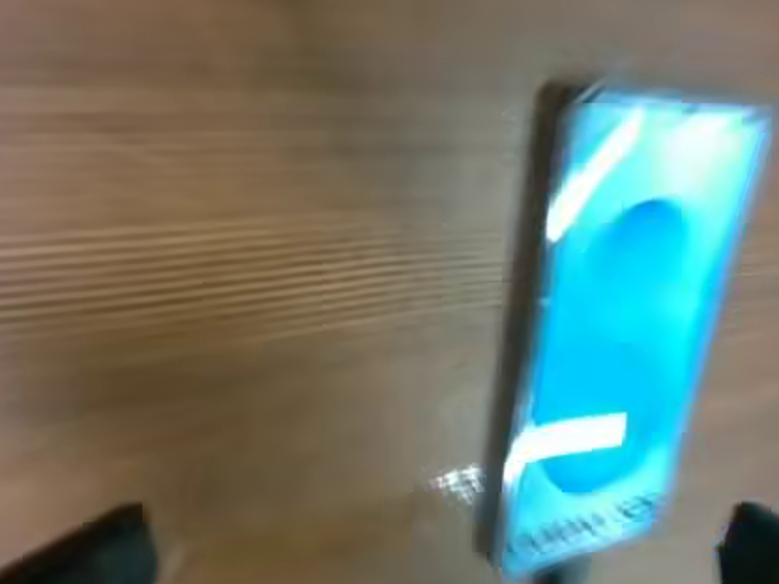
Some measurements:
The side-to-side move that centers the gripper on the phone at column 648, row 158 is 5.1 cm right.
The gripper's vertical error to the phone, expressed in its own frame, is 4.3 cm up.
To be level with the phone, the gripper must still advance 8.2 cm.
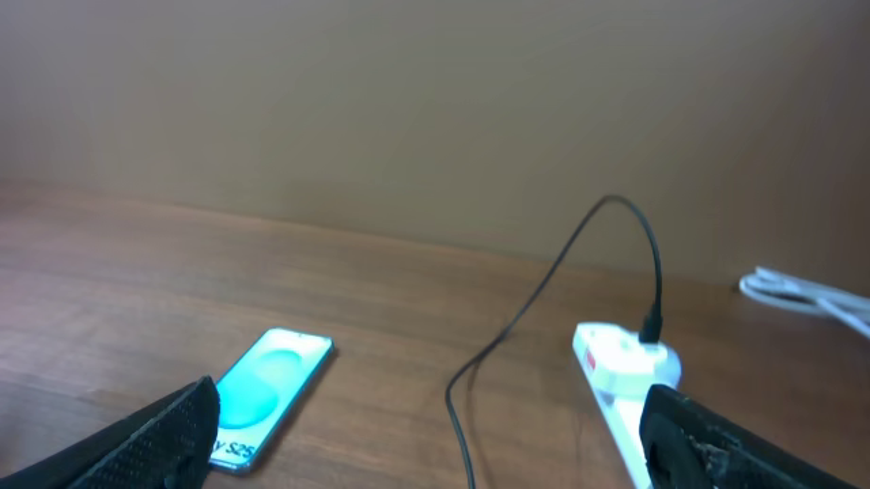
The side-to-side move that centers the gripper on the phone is 13.7 cm left.
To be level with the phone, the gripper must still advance 20.6 cm.
